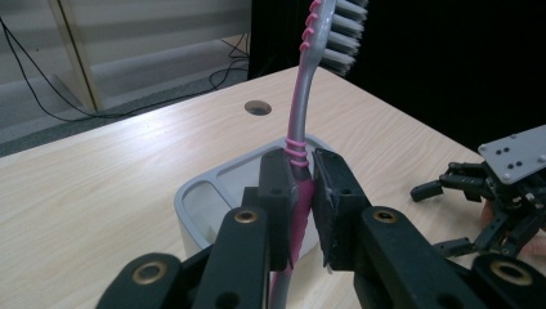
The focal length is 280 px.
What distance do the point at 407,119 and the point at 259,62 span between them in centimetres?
121.4

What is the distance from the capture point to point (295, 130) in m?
0.092

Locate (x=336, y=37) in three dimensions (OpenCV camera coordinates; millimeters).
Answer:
(20, -38, 90)

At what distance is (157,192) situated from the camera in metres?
0.343

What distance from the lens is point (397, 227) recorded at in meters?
0.066

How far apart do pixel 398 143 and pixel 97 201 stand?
46.2 centimetres

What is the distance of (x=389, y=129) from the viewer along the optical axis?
516mm

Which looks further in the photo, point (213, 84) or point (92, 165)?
point (213, 84)

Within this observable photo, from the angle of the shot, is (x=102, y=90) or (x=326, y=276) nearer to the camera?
(x=326, y=276)

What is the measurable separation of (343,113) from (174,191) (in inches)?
13.34

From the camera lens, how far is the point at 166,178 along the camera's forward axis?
14.18 inches

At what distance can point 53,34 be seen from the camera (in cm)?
114.5

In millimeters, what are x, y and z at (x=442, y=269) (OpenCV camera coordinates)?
(32, 22, 53)

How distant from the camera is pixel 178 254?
28.9 centimetres

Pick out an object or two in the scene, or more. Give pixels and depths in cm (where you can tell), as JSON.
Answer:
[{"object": "bristles", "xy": [345, 32], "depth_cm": 9.2}, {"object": "tub", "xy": [192, 206]}, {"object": "toothbrush handle", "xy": [303, 193], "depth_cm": 9.5}]

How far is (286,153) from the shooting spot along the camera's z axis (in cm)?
9.6

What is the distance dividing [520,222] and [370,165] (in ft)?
0.622

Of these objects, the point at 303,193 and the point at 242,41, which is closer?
the point at 303,193
